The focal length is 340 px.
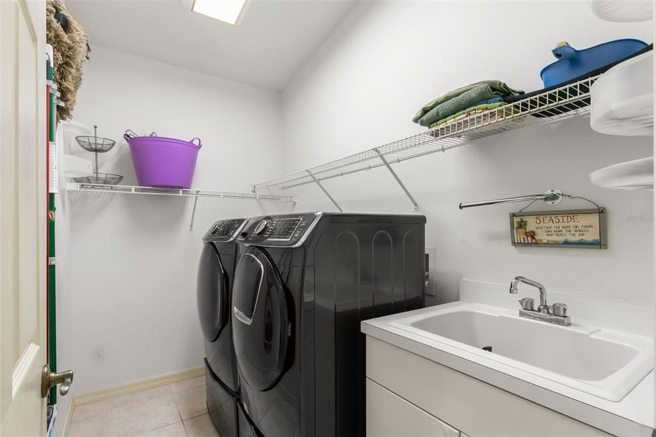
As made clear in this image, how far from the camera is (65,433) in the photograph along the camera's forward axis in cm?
201

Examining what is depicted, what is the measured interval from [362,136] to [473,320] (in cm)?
138

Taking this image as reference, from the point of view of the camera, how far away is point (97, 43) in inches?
100.0

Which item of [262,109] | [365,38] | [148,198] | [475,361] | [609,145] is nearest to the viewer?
[475,361]

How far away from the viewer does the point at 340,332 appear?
4.26ft

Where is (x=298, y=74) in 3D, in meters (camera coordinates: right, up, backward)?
(-0.27, 1.32, -3.10)

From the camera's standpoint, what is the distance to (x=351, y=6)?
2.36 meters

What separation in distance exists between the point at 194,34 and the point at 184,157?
899 millimetres

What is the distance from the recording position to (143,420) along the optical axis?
86.7 inches

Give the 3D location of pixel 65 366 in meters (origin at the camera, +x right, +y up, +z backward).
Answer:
(-1.56, -0.88, -2.00)

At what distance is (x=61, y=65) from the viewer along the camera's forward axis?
1325 mm

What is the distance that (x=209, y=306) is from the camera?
1.88 m

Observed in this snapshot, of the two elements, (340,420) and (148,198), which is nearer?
(340,420)

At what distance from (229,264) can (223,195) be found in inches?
45.9

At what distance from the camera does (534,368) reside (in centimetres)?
82

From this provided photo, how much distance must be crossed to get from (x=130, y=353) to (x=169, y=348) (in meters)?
0.28

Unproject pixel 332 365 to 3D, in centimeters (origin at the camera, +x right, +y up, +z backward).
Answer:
(2, -56, -127)

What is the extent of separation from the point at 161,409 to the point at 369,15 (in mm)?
3040

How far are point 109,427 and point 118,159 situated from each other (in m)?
1.87

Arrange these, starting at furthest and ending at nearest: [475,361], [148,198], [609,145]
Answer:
1. [148,198]
2. [609,145]
3. [475,361]

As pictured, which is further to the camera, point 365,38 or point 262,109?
point 262,109

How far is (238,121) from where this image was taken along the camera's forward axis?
3.16 m
